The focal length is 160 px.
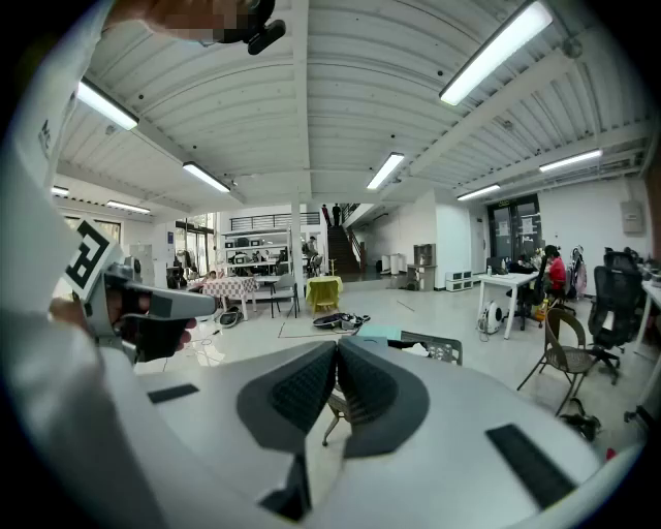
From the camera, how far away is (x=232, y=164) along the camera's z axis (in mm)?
2291

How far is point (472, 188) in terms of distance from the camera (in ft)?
9.962

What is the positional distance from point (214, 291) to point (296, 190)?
10.309 feet

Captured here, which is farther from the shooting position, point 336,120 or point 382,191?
point 382,191

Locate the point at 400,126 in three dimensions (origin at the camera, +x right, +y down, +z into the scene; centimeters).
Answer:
(90.3, -191.0, 168.3)

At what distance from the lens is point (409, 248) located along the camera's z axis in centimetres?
508.4

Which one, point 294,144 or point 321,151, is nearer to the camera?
point 294,144

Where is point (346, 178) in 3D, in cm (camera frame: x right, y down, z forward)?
(25.1, -197.2, 338.0)

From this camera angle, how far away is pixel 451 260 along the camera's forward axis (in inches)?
150.97

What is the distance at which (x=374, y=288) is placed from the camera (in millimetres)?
4665

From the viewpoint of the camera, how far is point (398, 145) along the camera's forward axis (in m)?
2.114

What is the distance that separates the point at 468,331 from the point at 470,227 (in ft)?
12.287

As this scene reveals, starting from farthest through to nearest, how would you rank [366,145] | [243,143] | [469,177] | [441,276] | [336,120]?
[441,276], [469,177], [366,145], [243,143], [336,120]

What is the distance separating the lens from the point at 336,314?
252.6 cm

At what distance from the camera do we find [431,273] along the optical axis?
3.915 meters

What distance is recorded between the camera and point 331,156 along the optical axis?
8.161 ft

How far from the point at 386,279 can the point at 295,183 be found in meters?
3.770

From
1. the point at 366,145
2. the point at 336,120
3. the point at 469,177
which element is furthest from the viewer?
the point at 469,177

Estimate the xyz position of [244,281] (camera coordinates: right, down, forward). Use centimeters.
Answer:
(-173.5, 36.1, 270.0)

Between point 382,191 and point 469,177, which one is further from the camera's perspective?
point 382,191

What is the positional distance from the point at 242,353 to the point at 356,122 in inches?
131.52

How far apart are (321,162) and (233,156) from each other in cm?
159.0

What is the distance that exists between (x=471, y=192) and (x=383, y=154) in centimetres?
241.2
